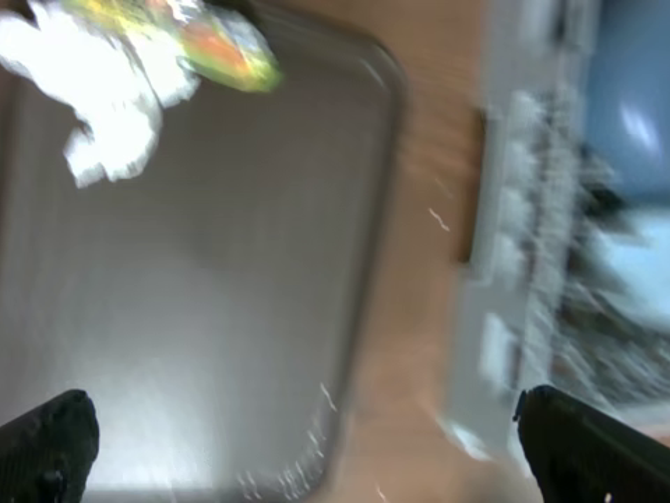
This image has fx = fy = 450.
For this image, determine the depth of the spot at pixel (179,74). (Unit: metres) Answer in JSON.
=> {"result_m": 0.310}
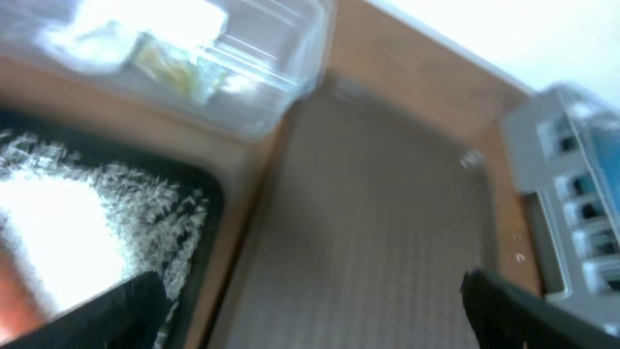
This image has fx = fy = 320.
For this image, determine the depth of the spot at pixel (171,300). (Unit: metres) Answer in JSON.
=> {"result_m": 0.230}
